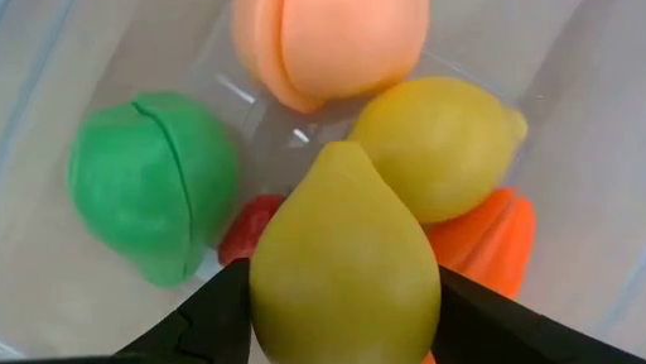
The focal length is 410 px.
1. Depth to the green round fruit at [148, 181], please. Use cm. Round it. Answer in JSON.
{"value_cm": 10}
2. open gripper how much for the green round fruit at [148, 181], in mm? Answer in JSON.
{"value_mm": 47}
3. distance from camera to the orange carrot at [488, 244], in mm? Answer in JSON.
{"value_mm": 108}
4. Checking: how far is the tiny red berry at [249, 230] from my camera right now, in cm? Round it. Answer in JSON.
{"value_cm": 12}
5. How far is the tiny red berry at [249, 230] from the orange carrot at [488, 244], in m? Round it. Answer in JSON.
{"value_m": 0.07}
